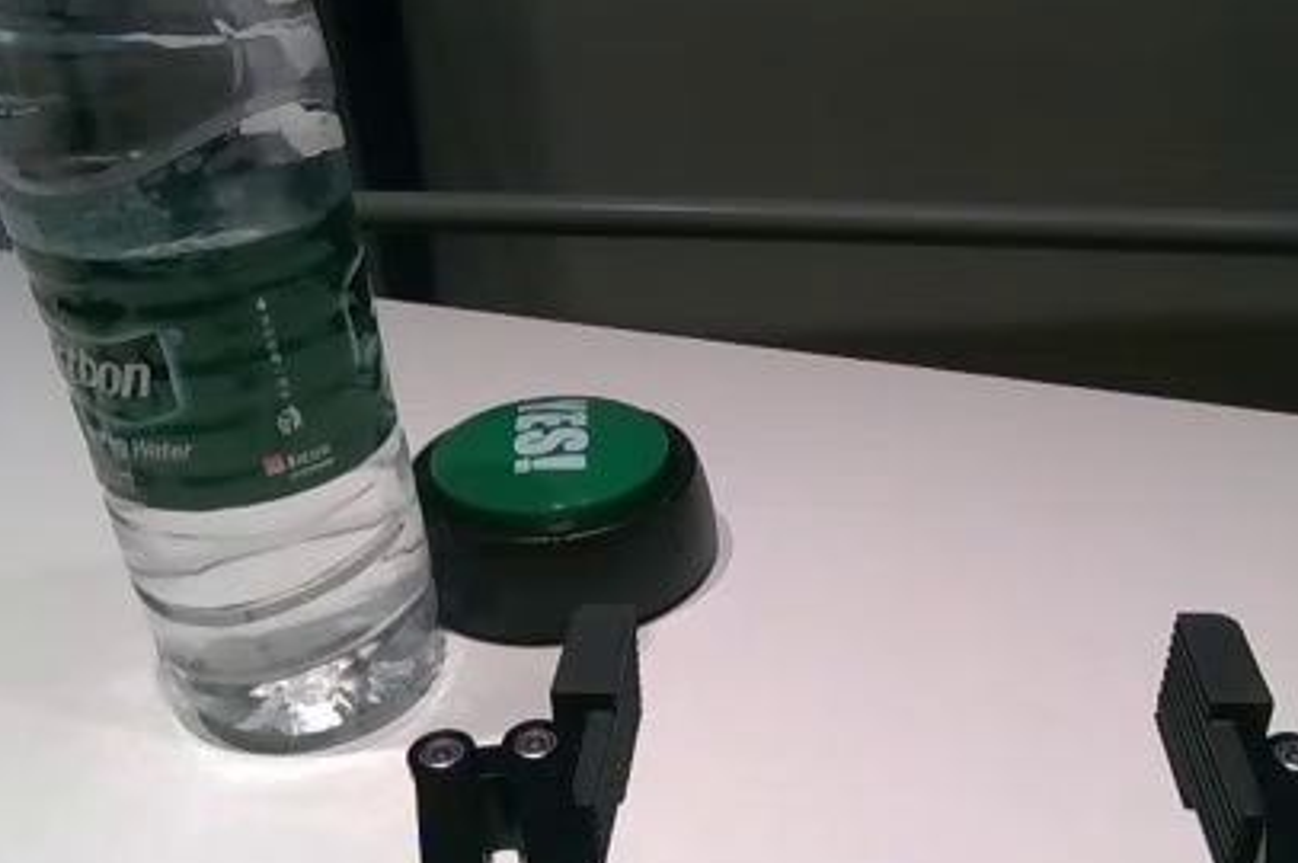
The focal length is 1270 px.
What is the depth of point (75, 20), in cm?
20.6
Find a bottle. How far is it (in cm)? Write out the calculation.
Location: (132, 36)
Endpoints: (24, 264), (348, 166)
Span in pixels = √((348 - 24)² + (264 - 166)²) = 338 px
True span ≈ 6.0 cm
Depth = focal length · true span / span in pixels = 1270 · 6.0 / 338 = 22.5 cm
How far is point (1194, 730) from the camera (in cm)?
15.9
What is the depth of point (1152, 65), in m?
0.85
